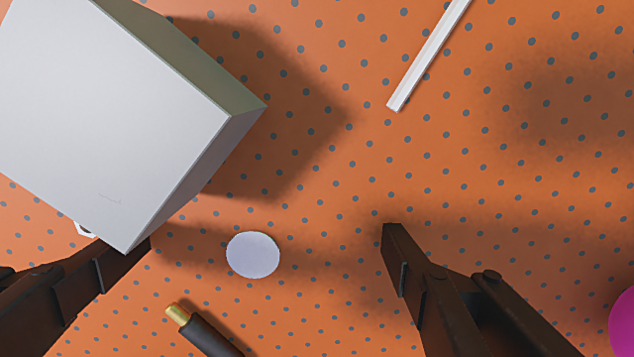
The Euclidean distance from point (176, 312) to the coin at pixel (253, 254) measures 42 mm.
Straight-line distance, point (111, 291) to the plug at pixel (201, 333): 46 mm.
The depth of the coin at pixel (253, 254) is 120 mm.
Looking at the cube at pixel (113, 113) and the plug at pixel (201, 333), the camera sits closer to the cube.
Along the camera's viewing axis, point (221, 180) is 113 mm out.
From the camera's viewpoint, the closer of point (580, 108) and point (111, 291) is point (580, 108).
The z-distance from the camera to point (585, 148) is 108 mm.
